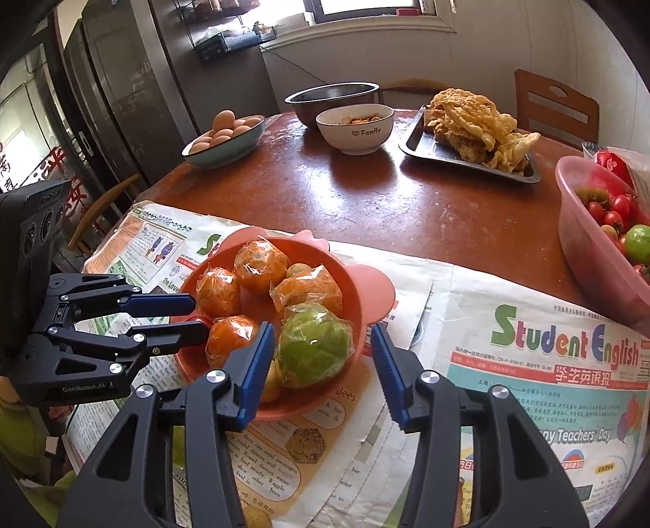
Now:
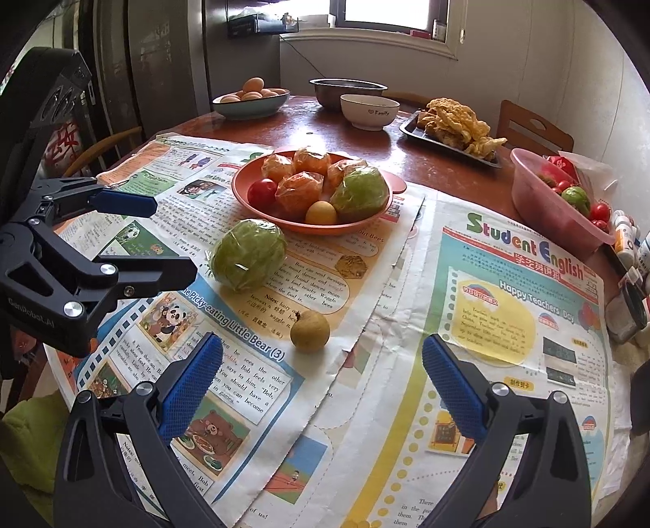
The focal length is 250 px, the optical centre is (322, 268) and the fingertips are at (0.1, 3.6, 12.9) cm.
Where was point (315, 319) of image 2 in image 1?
[252, 519]
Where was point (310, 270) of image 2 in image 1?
[259, 447]
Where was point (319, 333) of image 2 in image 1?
out of view
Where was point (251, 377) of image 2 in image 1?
out of view
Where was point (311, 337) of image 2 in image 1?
out of view
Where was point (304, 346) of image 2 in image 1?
out of view
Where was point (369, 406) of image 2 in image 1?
out of view
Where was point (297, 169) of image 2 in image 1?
[238, 290]
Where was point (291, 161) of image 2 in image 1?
[230, 276]
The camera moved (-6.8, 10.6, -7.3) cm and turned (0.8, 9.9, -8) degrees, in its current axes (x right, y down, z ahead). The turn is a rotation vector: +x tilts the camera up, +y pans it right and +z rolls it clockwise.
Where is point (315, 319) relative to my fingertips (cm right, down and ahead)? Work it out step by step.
In image 1: (252, 519)
Lens distortion: too large to triangulate
Depth: about 13.8 cm
Right of the camera = (x - centre x) * depth / focal length = (315 - 322) * 13.8 / 250 = -0.4 cm
Down from the camera = (y - centre y) * depth / focal length = (319 - 268) * 13.8 / 250 = 2.8 cm
Offset = (right, down, depth) - fingertips = (-0.4, 2.8, 13.8) - (0.1, 3.6, 12.9) = (-0.5, -0.8, 0.9) cm
Would the fingertips close on that exact spot? maybe
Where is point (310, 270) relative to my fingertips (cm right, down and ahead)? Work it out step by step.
In image 1: (259, 447)
Lens distortion: too large to triangulate
Depth: about 18.7 cm
Right of the camera = (x - centre x) * depth / focal length = (310 - 322) * 18.7 / 250 = -0.9 cm
Down from the camera = (y - centre y) * depth / focal length = (270 - 268) * 18.7 / 250 = 0.1 cm
Offset = (right, down, depth) - fingertips = (-0.9, 0.1, 18.7) - (0.1, 3.6, 12.9) = (-1.0, -3.5, 5.8) cm
Would the fingertips close on that exact spot? no
